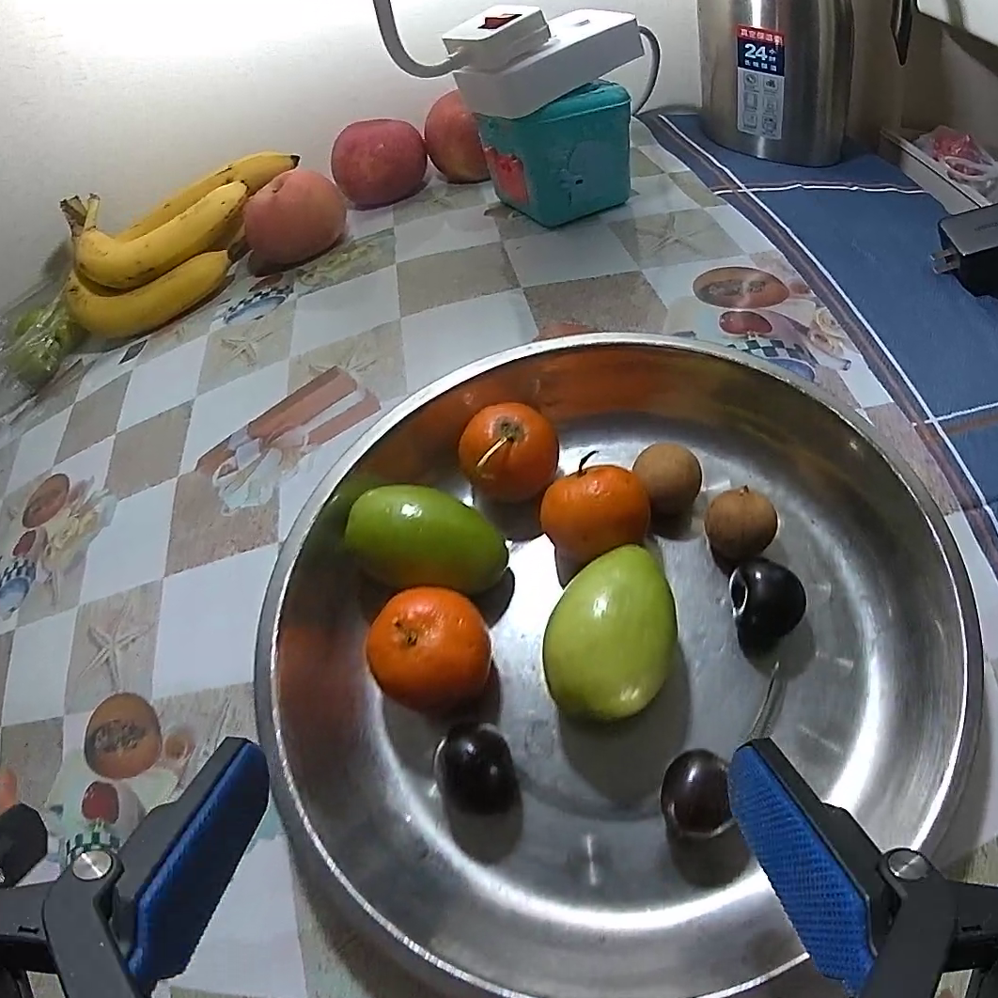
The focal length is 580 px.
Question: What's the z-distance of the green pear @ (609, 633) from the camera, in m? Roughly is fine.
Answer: 0.16 m

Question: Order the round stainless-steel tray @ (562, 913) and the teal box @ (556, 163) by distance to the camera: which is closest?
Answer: the round stainless-steel tray

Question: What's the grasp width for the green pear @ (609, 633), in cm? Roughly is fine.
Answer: 4 cm

